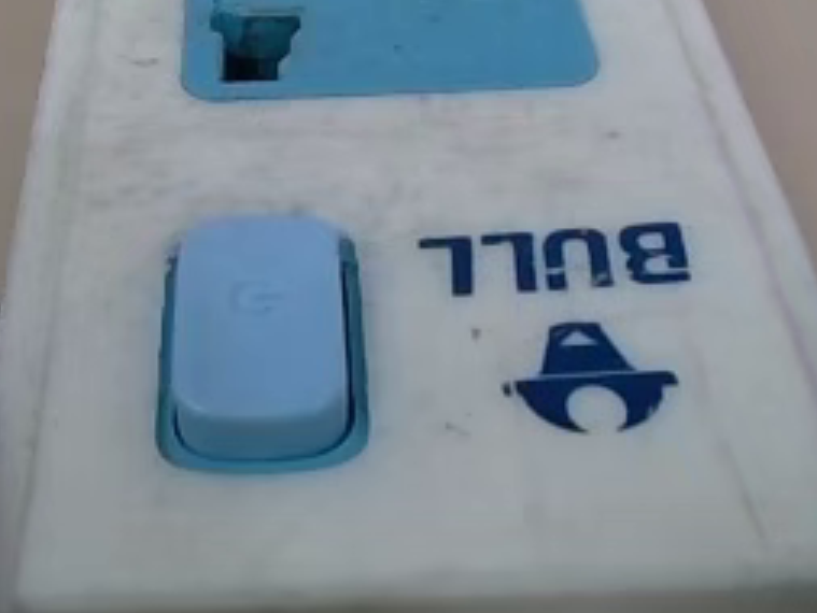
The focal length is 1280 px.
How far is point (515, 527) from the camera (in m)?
0.071
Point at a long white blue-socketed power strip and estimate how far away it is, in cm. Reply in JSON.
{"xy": [398, 130], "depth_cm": 9.3}
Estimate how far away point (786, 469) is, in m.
0.072
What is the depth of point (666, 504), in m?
0.071
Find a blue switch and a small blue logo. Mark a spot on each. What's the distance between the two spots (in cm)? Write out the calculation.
Blue switch: pixel (259, 340), depth ≈ 7.6 cm
Small blue logo: pixel (602, 372), depth ≈ 7.7 cm
Gap in the image plane ≈ 2.1 cm
Depth gap = 7.7 - 7.6 = 0.1 cm
Distance = √(gap in the image plane² + depth gap²) = √(2.1² + 0.1²) = 2.1 cm
